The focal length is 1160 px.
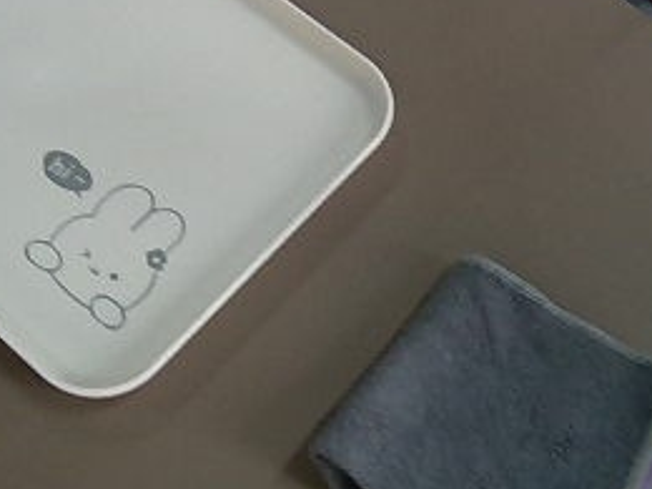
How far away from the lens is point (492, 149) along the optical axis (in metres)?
0.57

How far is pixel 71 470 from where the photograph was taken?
1.601 feet

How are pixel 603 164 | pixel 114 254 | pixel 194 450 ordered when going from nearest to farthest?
pixel 194 450 < pixel 114 254 < pixel 603 164

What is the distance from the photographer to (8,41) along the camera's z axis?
58.0 centimetres

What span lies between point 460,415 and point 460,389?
1.1cm

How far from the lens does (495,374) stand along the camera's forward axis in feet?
1.67

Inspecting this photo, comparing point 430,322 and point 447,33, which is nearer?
point 430,322

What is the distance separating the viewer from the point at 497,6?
1.992 feet

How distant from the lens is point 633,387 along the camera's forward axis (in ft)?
1.68

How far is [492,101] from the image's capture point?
581mm

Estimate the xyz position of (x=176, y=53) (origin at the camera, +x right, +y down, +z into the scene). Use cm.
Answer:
(-7.6, -9.7, 58.3)

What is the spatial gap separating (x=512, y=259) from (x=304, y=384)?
0.12 m

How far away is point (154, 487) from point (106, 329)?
0.07 m

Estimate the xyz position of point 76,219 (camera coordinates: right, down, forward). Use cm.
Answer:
(-11.7, -1.2, 53.8)

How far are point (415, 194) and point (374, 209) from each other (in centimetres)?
2.1

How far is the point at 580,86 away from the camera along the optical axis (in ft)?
1.93

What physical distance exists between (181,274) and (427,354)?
0.12 metres

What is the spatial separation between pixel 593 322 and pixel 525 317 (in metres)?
0.03

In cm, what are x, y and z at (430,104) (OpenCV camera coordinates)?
(5.2, -7.0, 57.8)

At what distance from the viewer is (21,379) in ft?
1.65

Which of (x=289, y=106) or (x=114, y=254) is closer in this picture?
(x=114, y=254)

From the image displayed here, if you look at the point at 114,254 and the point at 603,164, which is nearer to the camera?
the point at 114,254

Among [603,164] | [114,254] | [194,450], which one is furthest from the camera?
[603,164]
